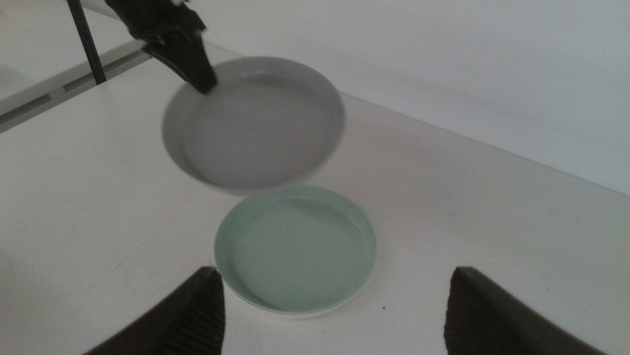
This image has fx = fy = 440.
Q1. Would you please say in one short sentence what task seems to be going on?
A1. A round dish seems to be being moved over another round item on the table, perhaps to stack or unstack them.

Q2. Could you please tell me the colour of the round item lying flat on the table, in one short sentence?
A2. It is a pale green.

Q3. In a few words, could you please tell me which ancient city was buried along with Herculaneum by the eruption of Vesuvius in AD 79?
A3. Pompeii

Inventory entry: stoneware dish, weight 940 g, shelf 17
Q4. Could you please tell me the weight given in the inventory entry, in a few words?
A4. 940 g

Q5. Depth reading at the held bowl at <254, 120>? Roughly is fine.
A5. Maybe 47 centimetres.

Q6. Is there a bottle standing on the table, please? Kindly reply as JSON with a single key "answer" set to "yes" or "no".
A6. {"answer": "no"}

